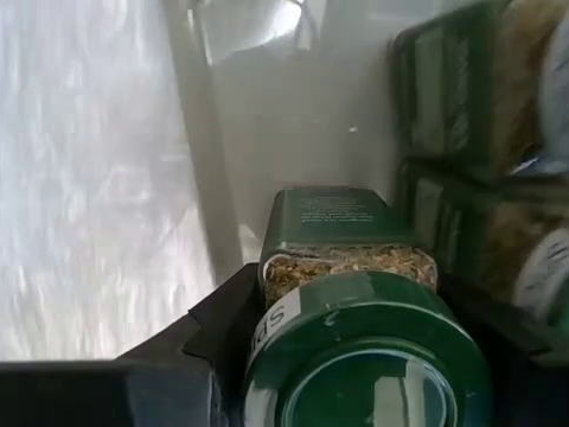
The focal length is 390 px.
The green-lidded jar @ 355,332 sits 6.1 cm from the camera.
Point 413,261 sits 7.9 cm from the camera.
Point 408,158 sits 15.7 cm from the camera.
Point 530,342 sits 6.2 cm from the camera.
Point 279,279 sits 7.9 cm from the camera.
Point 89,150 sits 16.0 cm from the camera.
